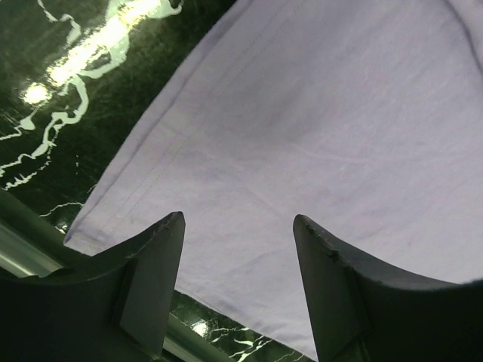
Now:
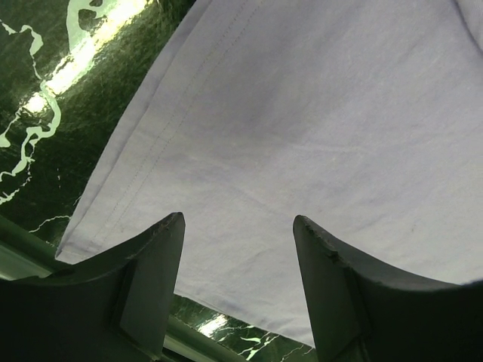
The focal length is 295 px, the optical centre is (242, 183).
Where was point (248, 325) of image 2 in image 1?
[243, 327]
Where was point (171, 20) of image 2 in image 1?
[205, 23]
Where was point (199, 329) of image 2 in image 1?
[194, 328]
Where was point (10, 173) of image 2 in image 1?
[30, 155]
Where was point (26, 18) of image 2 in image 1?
[67, 8]
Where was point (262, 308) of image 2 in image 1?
[258, 310]
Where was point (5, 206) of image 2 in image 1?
[20, 188]
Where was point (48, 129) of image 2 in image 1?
[74, 115]
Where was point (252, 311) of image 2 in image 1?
[248, 313]
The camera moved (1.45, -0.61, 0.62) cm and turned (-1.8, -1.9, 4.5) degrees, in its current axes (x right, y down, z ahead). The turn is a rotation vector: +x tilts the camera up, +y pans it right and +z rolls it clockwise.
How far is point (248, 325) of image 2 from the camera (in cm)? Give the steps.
Match in image 1: (243, 327)
Lens distortion: small
Without the rotation = (243, 327) rotated by (1.8, 1.9, -4.5) degrees = (263, 315)
Shift in x = 263 − 248 = 15 px
Pixels from centre = 263 − 242 = 21 px
Depth = (focal length × move right − pixels from centre × move ahead) / shift = (295 × 1.45 − 21 × 0.62) / 15 = (427.75 − 13.02) / 15 = 414.73 / 15 = 27.6 cm
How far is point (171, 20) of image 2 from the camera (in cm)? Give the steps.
Match in image 1: (205, 23)
Lens distortion: small
Without the rotation = (205, 23) rotated by (1.8, 1.9, -4.5) degrees = (201, 15)
Shift in x = 201 − 171 = 30 px
Pixels from centre = 201 − 242 = -41 px
Depth = (focal length × move right − pixels from centre × move ahead) / shift = (295 × 1.45 − (-41) × 0.62) / 30 = (427.75 − (-25.42)) / 30 = 453.17 / 30 = 15.1 cm
